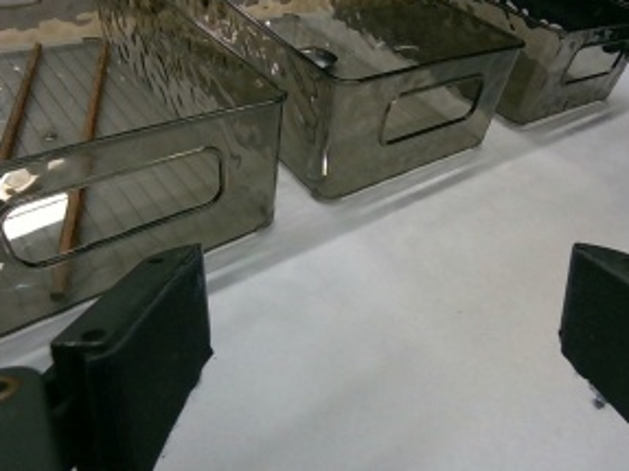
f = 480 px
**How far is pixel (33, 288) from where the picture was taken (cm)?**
Pixel (33, 288) sits about 18.6 centimeters away.

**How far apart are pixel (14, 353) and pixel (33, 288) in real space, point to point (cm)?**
Straight line: 2.7 centimeters.

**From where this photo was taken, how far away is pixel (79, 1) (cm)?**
37.1 centimeters from the camera.

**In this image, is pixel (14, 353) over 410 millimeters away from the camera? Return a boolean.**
False

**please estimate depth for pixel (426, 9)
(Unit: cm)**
Approximately 34.5 centimeters.

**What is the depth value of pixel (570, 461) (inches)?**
Looks like 7.0 inches.

